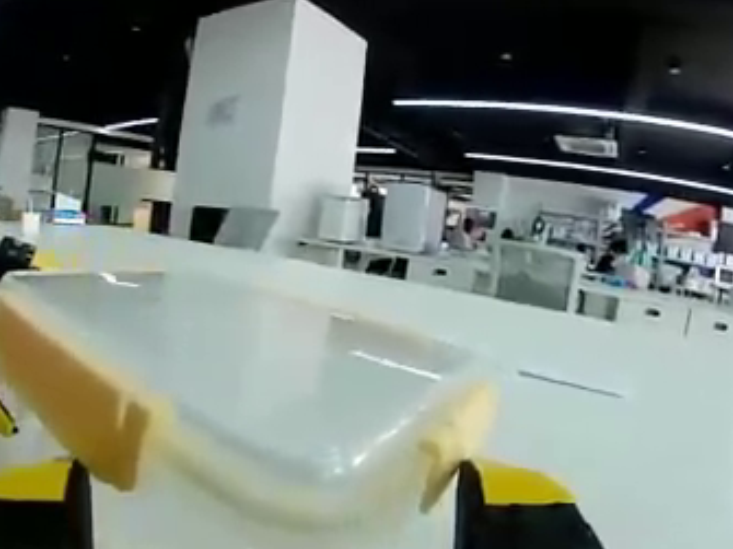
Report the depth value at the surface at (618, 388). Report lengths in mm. 458
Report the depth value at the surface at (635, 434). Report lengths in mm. 332
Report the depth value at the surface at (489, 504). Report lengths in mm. 90
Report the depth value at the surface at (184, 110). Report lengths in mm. 3636
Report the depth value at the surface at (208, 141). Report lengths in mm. 3492
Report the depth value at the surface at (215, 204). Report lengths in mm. 3438
